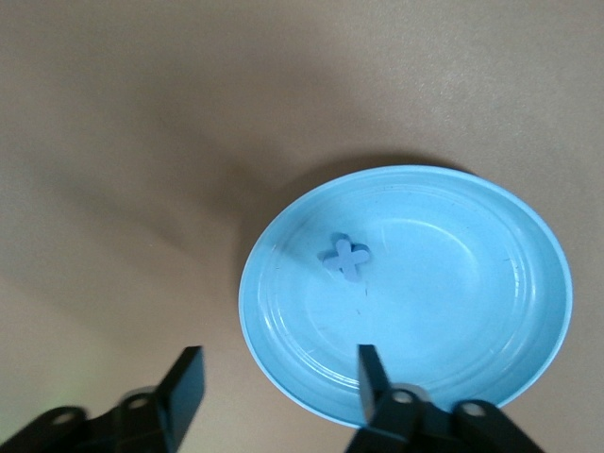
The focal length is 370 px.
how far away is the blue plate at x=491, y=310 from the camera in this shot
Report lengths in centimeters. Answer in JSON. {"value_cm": 23.7}
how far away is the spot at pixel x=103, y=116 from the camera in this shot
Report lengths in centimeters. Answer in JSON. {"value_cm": 21.6}
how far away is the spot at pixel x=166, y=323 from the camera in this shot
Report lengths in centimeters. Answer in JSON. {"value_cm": 27.6}
